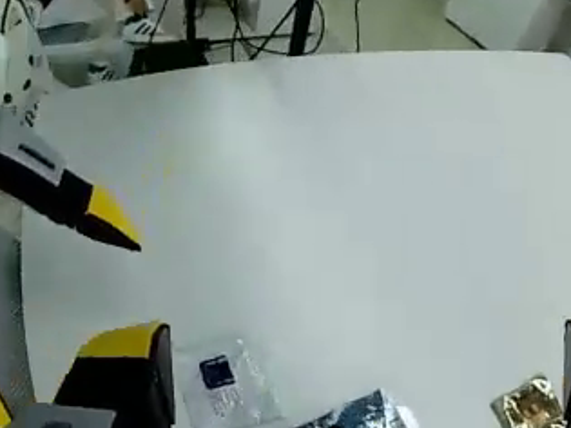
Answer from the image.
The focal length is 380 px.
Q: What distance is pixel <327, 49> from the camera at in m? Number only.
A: 1.99
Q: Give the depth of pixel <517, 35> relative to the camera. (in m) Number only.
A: 2.01
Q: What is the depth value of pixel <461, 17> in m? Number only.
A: 2.41
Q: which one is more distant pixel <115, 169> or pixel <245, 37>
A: pixel <245, 37>
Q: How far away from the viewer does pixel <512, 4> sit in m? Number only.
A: 1.95
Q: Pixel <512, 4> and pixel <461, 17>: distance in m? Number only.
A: 0.50
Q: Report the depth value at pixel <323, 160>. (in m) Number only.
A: 0.41
